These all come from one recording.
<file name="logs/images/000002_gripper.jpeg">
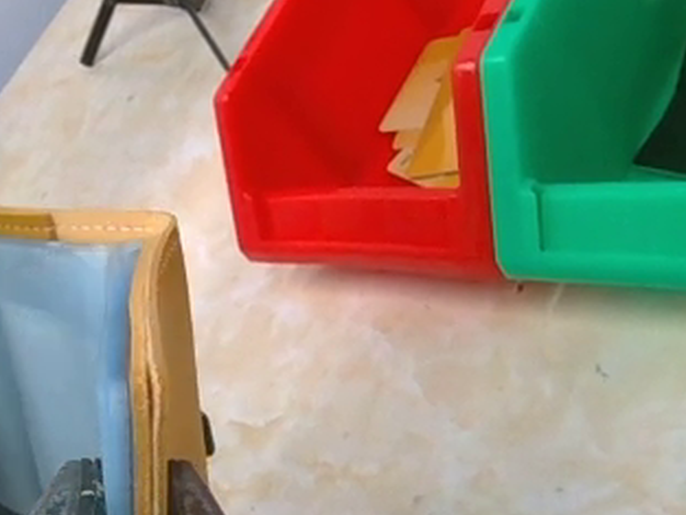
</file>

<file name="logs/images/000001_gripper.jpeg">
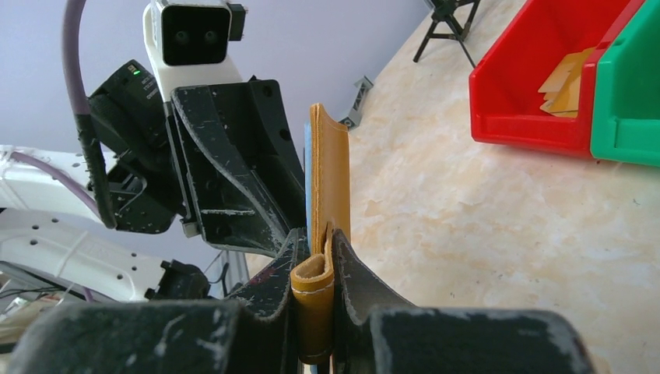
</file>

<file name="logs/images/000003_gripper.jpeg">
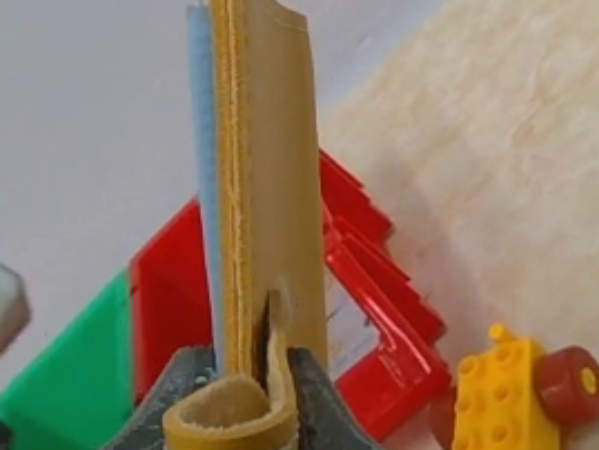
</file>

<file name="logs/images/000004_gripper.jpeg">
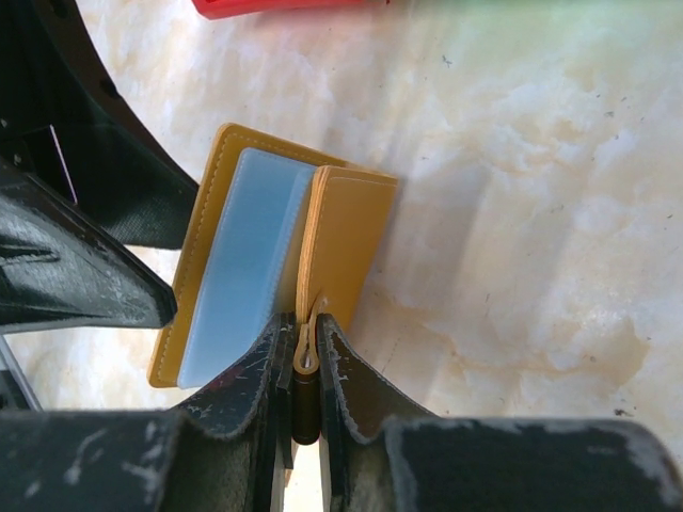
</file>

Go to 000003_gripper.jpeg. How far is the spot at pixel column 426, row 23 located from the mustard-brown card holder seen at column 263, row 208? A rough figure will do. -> 53 centimeters
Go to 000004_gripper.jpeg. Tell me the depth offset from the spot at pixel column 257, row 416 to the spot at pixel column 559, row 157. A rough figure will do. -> Around 9 centimeters deeper.
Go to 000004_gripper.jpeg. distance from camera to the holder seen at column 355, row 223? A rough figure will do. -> Looks like 16 centimeters.
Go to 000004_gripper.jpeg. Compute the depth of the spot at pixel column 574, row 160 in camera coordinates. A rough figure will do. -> It's 16 centimeters away.
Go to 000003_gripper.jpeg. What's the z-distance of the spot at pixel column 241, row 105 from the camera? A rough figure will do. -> Depth: 11 centimeters.
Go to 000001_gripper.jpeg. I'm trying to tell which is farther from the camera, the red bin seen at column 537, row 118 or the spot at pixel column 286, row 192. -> I'd go with the red bin seen at column 537, row 118.
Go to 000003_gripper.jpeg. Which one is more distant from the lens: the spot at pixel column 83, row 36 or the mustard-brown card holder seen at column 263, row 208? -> I think the spot at pixel column 83, row 36.
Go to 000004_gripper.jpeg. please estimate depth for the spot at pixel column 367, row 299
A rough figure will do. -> It's roughly 21 centimeters from the lens.
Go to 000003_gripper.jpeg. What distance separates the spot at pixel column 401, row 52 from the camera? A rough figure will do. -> I'd say 62 centimeters.
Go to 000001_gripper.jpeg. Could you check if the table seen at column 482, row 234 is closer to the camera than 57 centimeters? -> Yep
